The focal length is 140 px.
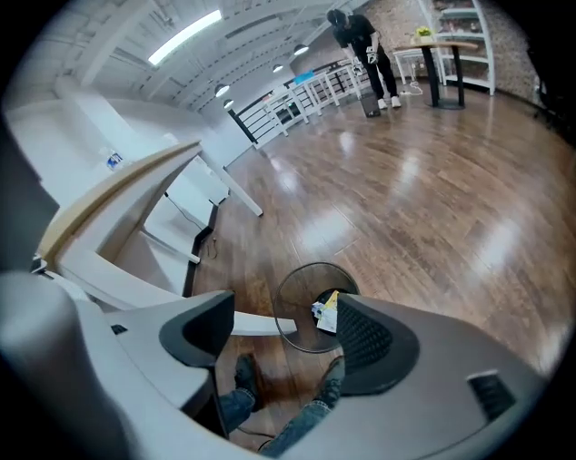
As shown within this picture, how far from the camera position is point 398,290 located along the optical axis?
1.324ft

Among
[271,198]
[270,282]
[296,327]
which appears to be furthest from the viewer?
[271,198]

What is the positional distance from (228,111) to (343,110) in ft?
10.208

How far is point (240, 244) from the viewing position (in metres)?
1.087

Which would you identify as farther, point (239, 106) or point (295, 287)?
point (239, 106)

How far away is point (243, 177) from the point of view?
2183mm

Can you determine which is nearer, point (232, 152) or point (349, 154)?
point (349, 154)

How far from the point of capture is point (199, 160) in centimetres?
166.7

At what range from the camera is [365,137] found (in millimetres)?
1035

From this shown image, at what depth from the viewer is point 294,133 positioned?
2219 mm

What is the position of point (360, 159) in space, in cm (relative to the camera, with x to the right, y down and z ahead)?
(55.9, -54.4, 90.8)

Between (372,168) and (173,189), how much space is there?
2057 millimetres

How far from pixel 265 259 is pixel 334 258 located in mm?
430

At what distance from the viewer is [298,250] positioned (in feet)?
2.475

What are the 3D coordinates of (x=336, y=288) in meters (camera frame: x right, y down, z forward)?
(0.206, 0.250, 0.535)

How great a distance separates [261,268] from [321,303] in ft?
1.449

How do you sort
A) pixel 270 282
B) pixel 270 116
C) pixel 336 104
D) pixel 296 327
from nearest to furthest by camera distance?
pixel 296 327 < pixel 270 282 < pixel 336 104 < pixel 270 116

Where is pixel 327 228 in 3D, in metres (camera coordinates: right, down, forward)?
(0.218, -0.010, 0.736)

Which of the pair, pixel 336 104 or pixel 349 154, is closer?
pixel 349 154

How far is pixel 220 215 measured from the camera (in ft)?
5.658

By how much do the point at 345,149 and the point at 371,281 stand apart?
3.749 feet

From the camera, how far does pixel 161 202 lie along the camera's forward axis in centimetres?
120.2

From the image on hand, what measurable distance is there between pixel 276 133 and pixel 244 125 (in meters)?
0.796
